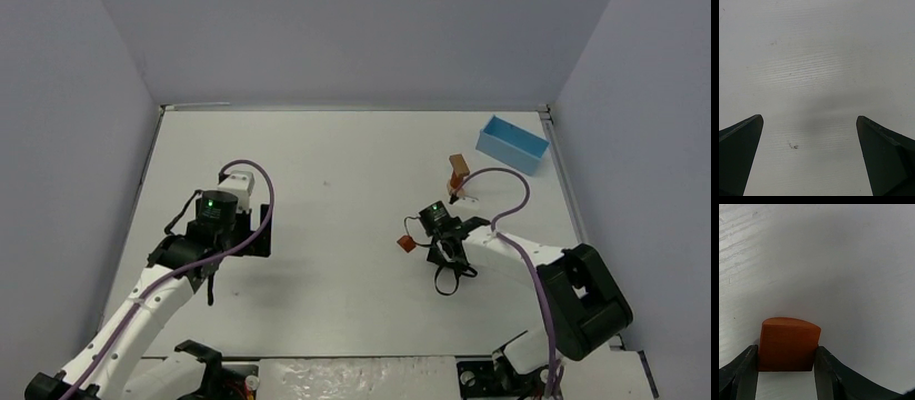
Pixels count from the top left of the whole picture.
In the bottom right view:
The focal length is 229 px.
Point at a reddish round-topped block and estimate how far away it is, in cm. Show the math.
Pixel: (786, 338)
Opposite edges: (759, 344), (818, 344)
Span in the image = 818 − 759 = 59 px
Physical span ≈ 3.5 cm
Distance from the camera = focal length × physical span ÷ span in the image = 229 × 3.5 ÷ 59 = 13.6 cm
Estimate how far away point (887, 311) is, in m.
0.149
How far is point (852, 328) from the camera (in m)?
0.151
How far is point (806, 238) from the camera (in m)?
0.132
